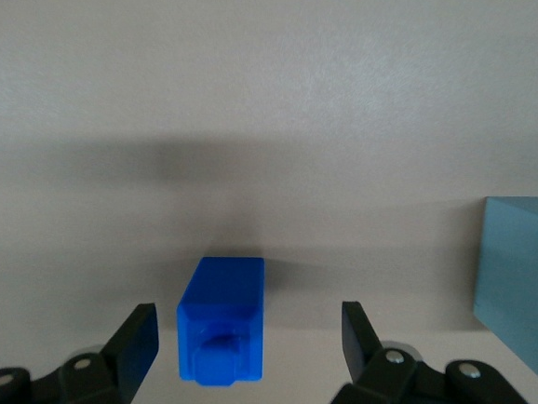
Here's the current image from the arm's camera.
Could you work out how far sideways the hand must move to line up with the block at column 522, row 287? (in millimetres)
right by 156 millimetres
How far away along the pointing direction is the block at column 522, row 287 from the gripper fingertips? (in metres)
roughly 0.055 metres
